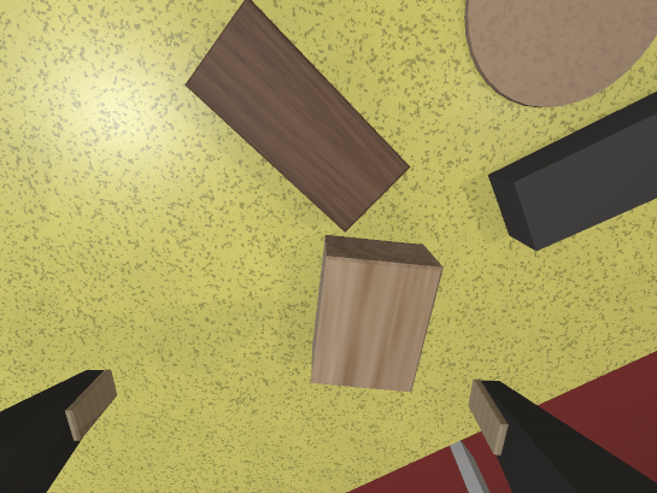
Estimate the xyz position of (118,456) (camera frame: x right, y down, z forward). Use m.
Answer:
(-0.158, 0.158, 0.245)

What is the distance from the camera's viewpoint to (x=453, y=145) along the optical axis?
0.180 m

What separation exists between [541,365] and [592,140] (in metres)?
0.143

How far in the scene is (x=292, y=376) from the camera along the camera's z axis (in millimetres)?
225

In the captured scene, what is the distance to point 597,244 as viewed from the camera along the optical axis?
200 mm

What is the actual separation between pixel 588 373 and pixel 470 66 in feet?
0.674

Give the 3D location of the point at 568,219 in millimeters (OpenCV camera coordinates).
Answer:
(112, -12, 167)

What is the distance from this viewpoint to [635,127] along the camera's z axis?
6.09 inches

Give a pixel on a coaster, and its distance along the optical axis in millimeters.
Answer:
(562, 29), 161 millimeters

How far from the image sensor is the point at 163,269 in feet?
0.648

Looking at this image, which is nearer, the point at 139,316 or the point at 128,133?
the point at 128,133

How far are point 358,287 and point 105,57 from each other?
0.533 ft

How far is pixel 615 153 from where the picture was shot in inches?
6.22

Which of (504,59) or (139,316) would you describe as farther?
(139,316)

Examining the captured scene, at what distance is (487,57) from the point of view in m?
0.164

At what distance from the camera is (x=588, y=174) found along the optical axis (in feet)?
0.527

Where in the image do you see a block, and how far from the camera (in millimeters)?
[373, 312], 169 millimeters

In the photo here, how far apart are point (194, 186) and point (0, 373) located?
0.193m
